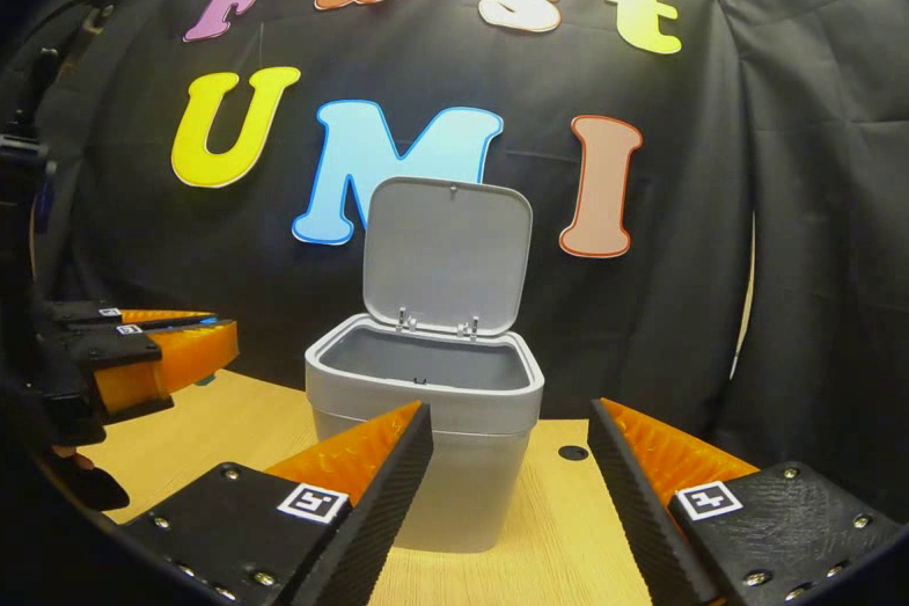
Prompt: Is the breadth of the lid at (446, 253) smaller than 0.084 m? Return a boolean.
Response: False

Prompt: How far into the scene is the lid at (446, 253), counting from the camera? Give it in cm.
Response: 43.6 cm.

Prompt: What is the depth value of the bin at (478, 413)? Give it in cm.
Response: 24.8 cm.

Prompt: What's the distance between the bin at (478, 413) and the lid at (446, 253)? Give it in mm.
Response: 237 mm.

